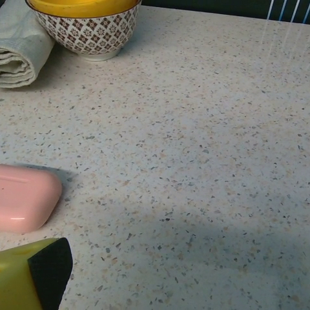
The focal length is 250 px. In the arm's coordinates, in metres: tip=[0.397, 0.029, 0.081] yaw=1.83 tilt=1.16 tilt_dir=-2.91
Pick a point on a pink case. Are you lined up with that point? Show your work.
Pink case: pixel (16, 197)
Spot straight below the gripper: (185, 294)
Error right in the image ≈ -0.108 m
Error up in the image ≈ 0.049 m
Image right, in the arm's axes = (cos(yaw), sin(yaw)) = (cos(1.83), sin(1.83)) = (-0.256, 0.967)
Image up, in the arm's axes = (-sin(yaw), cos(yaw)) = (-0.967, -0.256)
Move = error right · image right + error up · image up = -0.108 · (-0.256, 0.967) + 0.049 · (-0.967, -0.256) = (-0.020, -0.117) m
Goal = tip + move = (0.397, 0.029) + (-0.020, -0.117) = (0.377, -0.088) m
Distance to move = √((-0.020)² + (-0.117)²) = 0.119 m
Lined up (within 0.02 m)? 0.119 ≥ 0.02, so no
